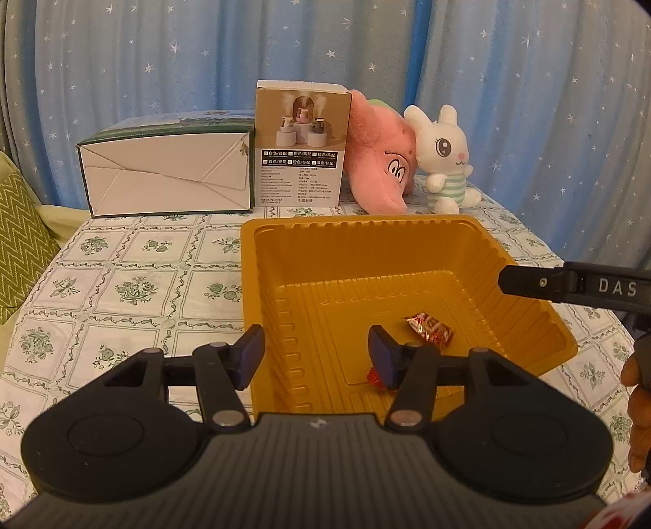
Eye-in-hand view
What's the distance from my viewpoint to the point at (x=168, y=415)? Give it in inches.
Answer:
2.2 in, roughly.
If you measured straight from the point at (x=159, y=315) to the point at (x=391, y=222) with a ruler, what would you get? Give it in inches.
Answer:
It's about 10.0 in.
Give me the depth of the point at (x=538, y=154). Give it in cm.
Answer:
I'd estimate 64.5 cm.
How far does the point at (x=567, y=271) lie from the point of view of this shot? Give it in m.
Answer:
The depth is 0.121 m.
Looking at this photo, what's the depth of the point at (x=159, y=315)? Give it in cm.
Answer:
Approximately 26.2 cm.
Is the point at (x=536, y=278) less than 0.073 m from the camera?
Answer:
Nope.
